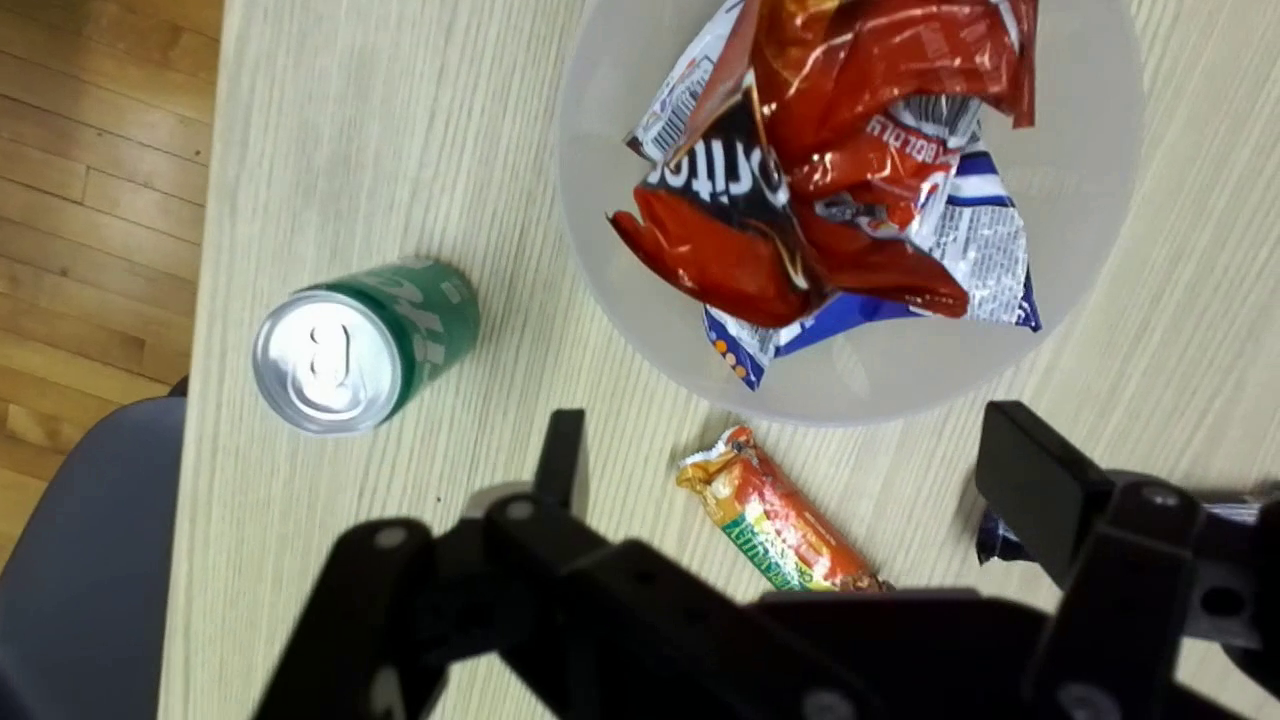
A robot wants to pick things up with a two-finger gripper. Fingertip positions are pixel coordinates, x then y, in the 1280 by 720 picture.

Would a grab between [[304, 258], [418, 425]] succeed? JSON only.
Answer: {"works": true}

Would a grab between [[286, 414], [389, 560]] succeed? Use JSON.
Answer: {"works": false, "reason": "misses"}

